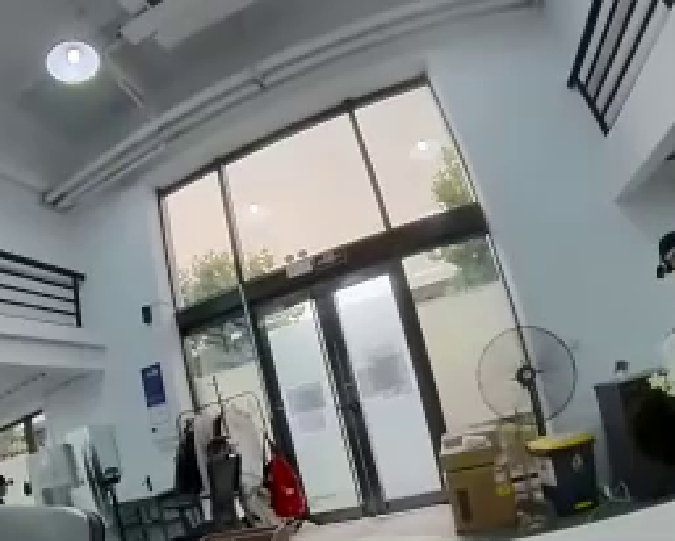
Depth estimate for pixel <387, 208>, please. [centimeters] Approximately 413.3 centimeters.
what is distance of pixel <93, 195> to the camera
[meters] Approximately 4.989 meters.
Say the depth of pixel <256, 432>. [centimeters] Approximately 343.1 centimeters.
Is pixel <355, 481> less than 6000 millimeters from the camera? Yes.
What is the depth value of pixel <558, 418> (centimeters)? Approximately 285.1 centimeters.
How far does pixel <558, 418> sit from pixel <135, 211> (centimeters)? Approximately 510.5 centimeters.
